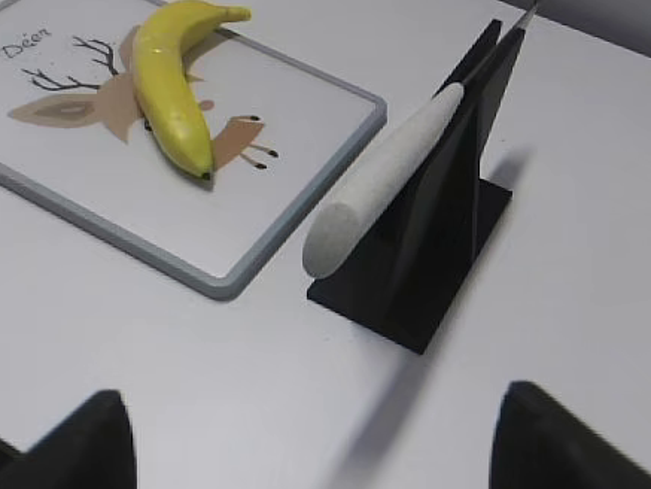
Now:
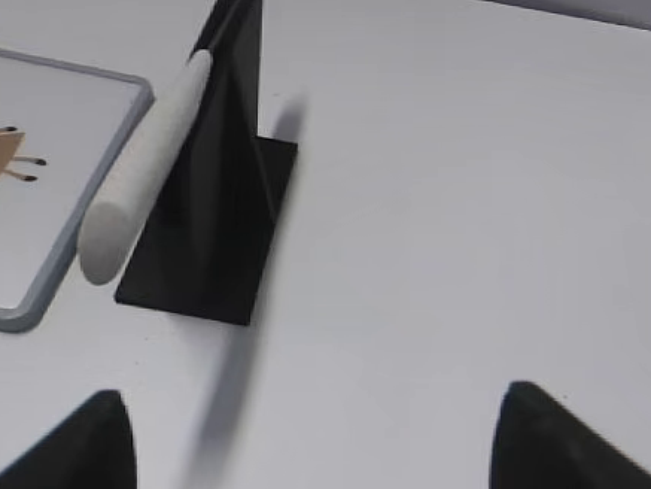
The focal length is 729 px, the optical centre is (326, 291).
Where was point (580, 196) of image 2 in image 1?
out of view
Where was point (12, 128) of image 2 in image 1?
[255, 118]
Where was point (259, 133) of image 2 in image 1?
[480, 174]
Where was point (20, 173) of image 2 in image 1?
[253, 159]
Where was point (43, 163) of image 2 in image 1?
[275, 155]
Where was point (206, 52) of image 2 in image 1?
[459, 86]
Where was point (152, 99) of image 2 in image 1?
[385, 119]
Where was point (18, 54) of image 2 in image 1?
[277, 53]
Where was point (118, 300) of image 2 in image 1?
[309, 296]
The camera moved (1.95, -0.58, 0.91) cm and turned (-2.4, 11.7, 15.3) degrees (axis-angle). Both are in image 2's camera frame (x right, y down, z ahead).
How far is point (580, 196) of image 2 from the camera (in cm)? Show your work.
Same point in image 1: out of view, so can't triangulate
Depth by eye ≈ 51.5 cm
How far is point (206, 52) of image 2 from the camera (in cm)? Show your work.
Same point in image 1: (459, 86)
Lens distortion: small
With the camera's turn undone = (459, 86) rotated by (2.4, -11.7, -15.3) degrees = (248, 46)
Parallax in x = 248 − 206 = 42 px
Pixels from centre = 248 − 326 = -78 px
Depth = (focal length × move right − pixels from centre × move ahead) / parallax = (729 × 1.95 − (-78) × 0.91) / 42 = (1421.55 − (-70.98)) / 42 = 1492.53 / 42 = 35.5 cm
